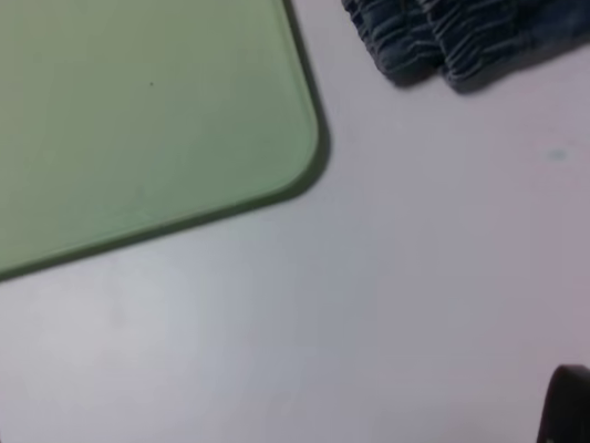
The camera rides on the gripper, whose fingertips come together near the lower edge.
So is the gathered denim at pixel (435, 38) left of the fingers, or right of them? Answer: Right
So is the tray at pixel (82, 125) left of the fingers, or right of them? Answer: Left
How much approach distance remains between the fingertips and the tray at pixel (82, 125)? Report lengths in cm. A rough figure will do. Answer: 27 cm
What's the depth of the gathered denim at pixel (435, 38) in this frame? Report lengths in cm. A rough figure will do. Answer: 31 cm
